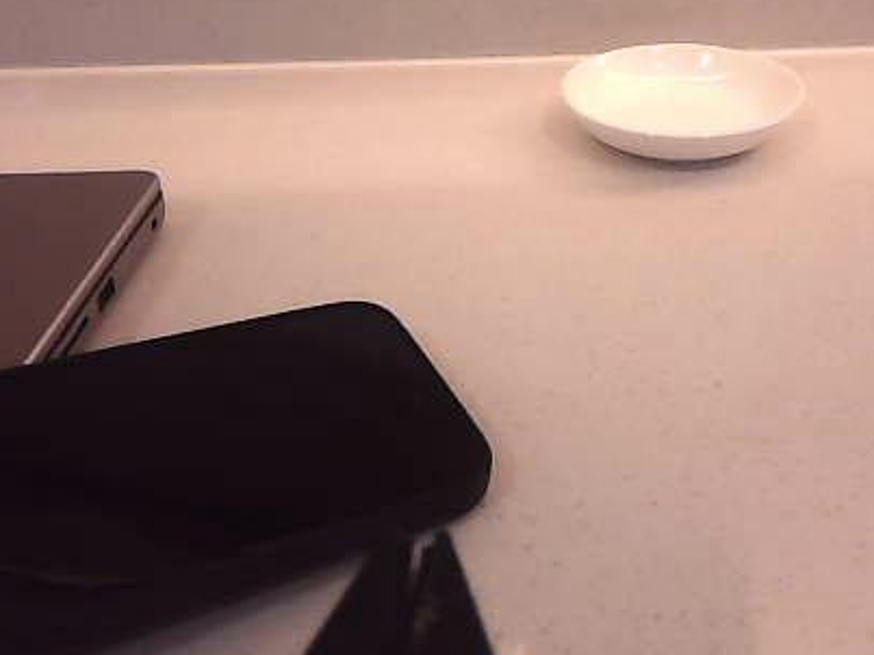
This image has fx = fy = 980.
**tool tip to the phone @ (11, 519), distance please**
166 millimetres

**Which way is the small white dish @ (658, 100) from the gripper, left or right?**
right

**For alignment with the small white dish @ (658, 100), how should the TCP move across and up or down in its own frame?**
right: 67 millimetres; down: 115 millimetres

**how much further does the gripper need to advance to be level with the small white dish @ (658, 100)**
336 millimetres

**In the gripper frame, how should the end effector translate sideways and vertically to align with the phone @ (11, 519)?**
left: 105 millimetres; down: 96 millimetres

